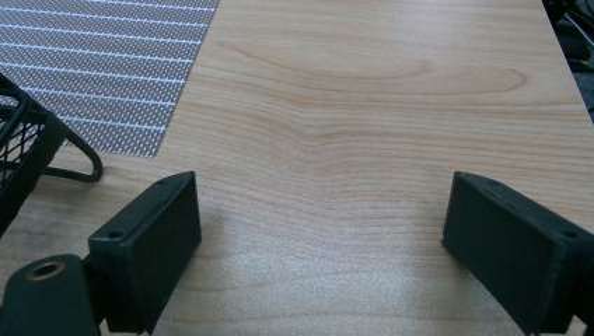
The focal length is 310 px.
I wonder if the spot at [317, 248] is further away from the camera than the spot at [416, 60].
=> Nope
Find the distance between the spot at [241, 45] and the camera.
=> Close to 0.146 m.
I want to know how far the spot at [268, 189] is from the camera.
=> Around 0.111 m.
